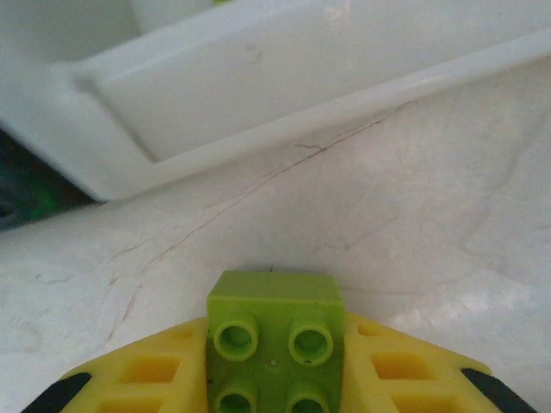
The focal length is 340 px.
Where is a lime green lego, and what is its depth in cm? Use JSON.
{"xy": [276, 335], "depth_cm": 7.8}
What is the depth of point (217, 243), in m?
0.102
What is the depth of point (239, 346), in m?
0.078
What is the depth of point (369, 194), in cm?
9.6
